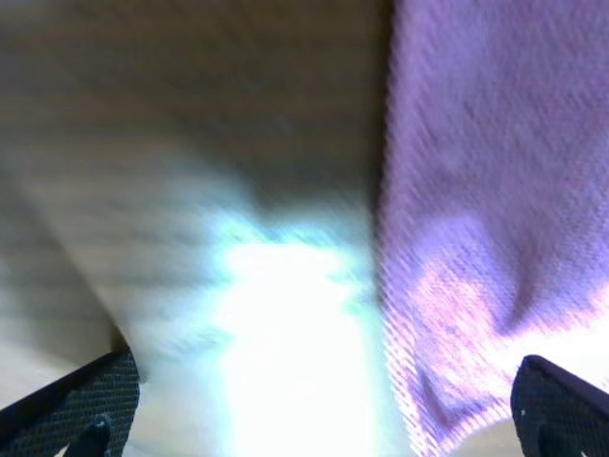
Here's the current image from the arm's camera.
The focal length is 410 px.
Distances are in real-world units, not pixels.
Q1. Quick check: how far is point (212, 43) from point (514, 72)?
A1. 5.2 cm.

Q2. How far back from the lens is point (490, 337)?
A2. 10.4 cm.

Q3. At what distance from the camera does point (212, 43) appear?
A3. 6.4 cm.

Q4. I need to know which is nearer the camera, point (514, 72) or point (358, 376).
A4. Point (514, 72).

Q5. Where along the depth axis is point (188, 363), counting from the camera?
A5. 10.0 cm.

